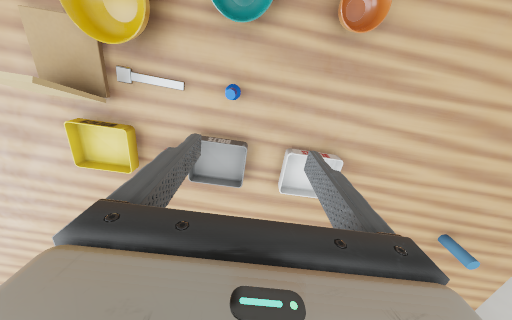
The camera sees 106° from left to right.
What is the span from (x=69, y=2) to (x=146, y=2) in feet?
0.417

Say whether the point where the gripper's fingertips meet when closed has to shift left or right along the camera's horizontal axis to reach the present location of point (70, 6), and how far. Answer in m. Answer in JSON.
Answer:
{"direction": "left", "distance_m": 0.299}

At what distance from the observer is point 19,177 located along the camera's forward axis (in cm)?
50.6

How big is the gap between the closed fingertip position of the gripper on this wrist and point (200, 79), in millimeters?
275

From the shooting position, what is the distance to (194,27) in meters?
0.365

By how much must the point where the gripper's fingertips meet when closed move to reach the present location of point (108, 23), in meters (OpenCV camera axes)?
(-0.265, -0.239, 0.144)

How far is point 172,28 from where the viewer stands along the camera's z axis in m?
0.366

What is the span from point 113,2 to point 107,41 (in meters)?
0.080

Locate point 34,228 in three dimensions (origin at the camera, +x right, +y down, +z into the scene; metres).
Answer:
(-0.660, 0.204, 0.581)

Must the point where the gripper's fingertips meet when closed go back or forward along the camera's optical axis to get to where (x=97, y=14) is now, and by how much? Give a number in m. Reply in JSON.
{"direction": "forward", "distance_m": 0.137}

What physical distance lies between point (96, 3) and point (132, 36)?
102 millimetres

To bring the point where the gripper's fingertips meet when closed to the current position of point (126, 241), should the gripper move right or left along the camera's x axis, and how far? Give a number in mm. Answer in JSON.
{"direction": "left", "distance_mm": 38}

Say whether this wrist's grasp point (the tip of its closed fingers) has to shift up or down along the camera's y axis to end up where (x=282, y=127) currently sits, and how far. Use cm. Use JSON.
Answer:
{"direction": "up", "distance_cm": 6.6}

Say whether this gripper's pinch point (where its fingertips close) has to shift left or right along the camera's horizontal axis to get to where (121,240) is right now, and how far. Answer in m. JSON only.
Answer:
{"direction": "left", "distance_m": 0.040}

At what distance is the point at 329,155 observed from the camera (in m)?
0.453

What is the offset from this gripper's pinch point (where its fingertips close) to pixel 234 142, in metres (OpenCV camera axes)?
(-0.047, -0.032, 0.230)

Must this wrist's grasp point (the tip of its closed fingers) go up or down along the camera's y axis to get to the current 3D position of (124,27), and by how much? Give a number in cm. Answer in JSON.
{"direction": "up", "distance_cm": 23.4}

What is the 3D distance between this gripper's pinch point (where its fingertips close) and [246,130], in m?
0.248

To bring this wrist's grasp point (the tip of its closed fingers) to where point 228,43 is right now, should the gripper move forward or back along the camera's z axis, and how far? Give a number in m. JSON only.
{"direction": "forward", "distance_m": 0.167}

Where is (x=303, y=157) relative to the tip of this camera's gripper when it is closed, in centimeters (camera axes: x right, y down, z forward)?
(11.6, 0.2, 26.2)
